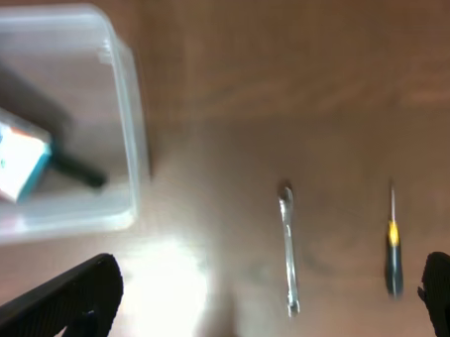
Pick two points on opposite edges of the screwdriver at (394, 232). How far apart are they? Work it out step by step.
Real span ≈ 14.6 cm
Opposite edges: (394, 186), (394, 296)
Apparent span = 296 - 186 = 110 px
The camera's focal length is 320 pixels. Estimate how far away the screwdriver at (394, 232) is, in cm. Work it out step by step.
Distance = focal length · real span / apparent span = 320 · 14.6 / 110 = 42.5 cm
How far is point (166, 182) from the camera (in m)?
0.39
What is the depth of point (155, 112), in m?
0.37
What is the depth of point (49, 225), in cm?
37.8
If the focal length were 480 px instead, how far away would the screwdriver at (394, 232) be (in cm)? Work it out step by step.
Distance = focal length · real span / apparent span = 480 · 14.6 / 110 = 63.7 cm
